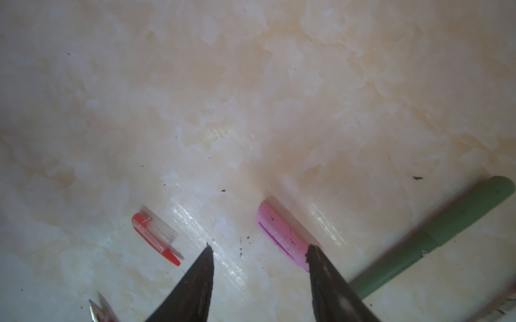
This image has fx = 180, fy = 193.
Horizontally in the photo, is the path from the lilac cap at (x=280, y=233) to the red cap at (x=154, y=234) to the right or to the left?
left
Lateral avoidance of the dark green pen at (x=435, y=237): which direction should the gripper move?
left
